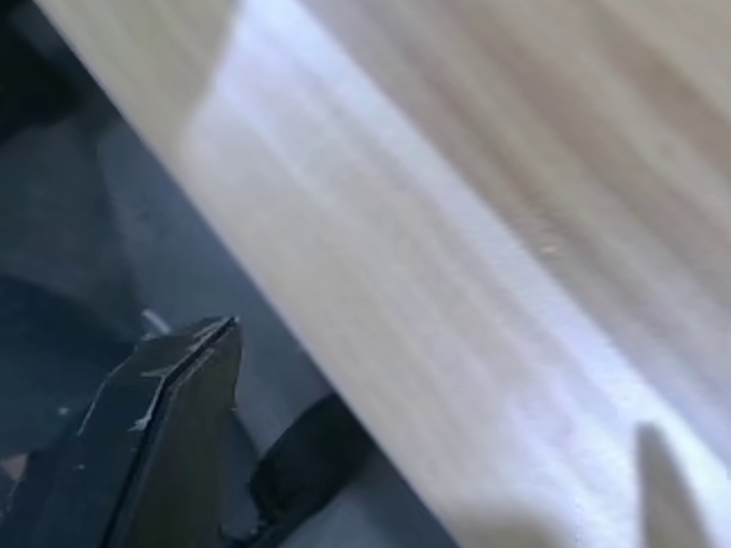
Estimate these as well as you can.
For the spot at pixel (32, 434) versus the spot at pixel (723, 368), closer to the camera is the spot at pixel (723, 368).
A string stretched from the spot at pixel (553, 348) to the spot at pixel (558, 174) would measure 4.2 cm.
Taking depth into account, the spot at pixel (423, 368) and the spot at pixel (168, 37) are 11.2 cm apart.
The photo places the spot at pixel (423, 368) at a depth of 19.7 cm.
